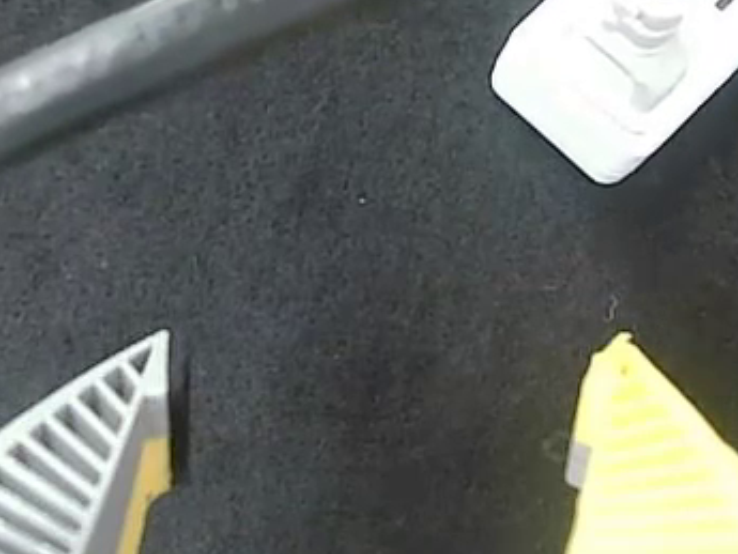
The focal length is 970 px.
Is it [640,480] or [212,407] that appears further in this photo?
[212,407]

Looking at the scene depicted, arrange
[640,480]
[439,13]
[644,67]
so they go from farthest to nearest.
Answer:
[439,13] > [644,67] > [640,480]

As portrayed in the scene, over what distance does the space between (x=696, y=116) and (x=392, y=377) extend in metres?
0.070

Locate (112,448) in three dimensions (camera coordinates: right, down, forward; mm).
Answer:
(-28, 19, 104)

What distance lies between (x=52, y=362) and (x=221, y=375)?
0.029 m

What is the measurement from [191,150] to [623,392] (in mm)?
85

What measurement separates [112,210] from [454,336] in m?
0.063

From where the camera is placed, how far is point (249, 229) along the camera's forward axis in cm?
16.8

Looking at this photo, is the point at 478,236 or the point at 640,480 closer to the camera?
the point at 640,480

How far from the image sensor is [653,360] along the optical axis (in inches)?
6.72

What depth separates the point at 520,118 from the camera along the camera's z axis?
175 millimetres

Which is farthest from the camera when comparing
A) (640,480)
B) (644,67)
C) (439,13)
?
(439,13)

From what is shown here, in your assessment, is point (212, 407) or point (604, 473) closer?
point (604, 473)

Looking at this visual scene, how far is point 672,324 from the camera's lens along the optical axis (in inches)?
6.77

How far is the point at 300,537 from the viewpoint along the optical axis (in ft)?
0.530

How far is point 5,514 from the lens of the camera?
9.1 cm

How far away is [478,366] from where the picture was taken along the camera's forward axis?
168 millimetres

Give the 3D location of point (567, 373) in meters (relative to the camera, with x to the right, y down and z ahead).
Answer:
(0.032, 0.016, 0.169)

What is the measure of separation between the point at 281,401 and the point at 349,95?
0.055 metres

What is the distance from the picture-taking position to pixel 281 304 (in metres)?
0.167

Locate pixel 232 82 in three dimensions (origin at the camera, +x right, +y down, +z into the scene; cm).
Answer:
(-2.4, -3.5, 17.2)

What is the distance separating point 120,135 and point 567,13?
78 millimetres

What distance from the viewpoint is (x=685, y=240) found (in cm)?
17.4
